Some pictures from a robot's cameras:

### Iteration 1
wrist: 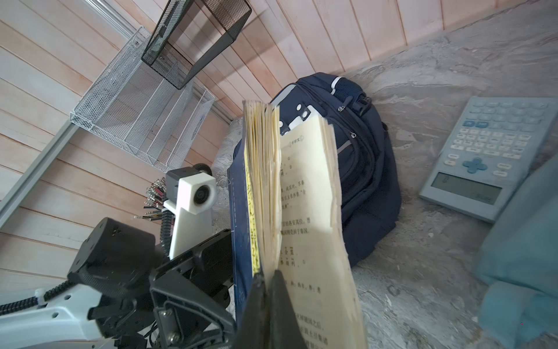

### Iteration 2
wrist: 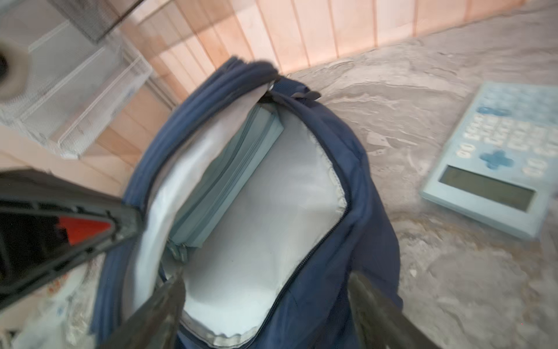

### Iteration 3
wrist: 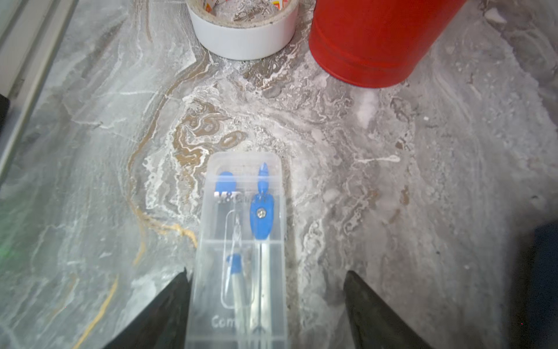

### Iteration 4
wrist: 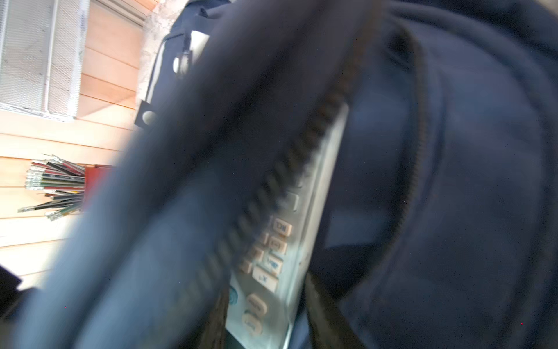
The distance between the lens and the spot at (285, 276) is 8.8 centimeters.
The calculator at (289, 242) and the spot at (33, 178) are 53.8 centimeters apart.
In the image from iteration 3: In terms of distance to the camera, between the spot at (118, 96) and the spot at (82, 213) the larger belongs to the spot at (118, 96).
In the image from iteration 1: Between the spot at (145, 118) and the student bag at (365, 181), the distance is 66.5 centimeters.
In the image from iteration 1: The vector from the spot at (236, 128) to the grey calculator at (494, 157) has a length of 74.7 centimeters.
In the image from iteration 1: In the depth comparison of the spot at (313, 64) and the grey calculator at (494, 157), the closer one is the grey calculator at (494, 157).
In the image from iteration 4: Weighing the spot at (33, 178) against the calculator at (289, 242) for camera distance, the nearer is the calculator at (289, 242).
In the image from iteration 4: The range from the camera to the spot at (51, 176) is 38.0 centimeters.
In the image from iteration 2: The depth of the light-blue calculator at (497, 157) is 18.9 centimeters.
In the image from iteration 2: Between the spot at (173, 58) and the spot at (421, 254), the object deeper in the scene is the spot at (173, 58).
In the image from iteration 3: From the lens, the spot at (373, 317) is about 7.0 centimeters away.
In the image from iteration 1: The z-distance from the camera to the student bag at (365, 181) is 28.6 centimeters.
